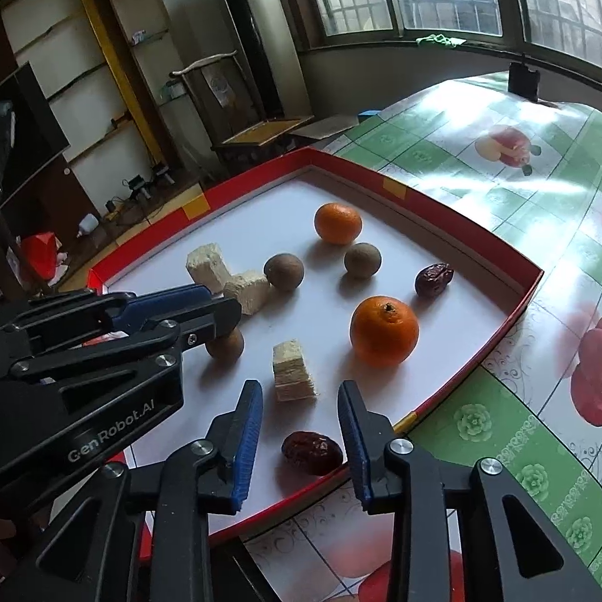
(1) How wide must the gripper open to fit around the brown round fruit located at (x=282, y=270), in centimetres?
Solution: 2.4
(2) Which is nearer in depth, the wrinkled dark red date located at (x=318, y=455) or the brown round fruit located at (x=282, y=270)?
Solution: wrinkled dark red date
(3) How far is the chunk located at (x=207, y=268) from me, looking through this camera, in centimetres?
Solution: 19.5
